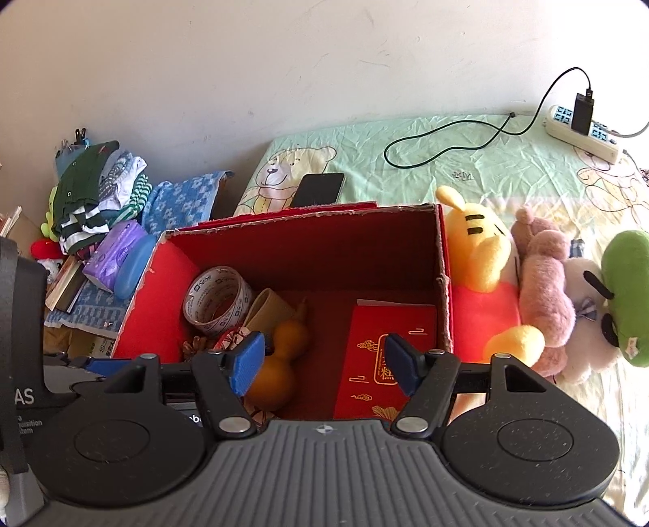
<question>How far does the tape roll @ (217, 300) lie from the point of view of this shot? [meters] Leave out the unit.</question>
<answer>0.363</answer>
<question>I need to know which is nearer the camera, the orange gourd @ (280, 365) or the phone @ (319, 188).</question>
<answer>orange gourd</answer>
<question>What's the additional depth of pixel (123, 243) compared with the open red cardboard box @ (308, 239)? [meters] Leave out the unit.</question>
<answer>0.208</answer>
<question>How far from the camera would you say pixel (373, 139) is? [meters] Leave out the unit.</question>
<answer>0.520</answer>
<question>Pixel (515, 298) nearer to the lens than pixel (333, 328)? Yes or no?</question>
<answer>yes</answer>
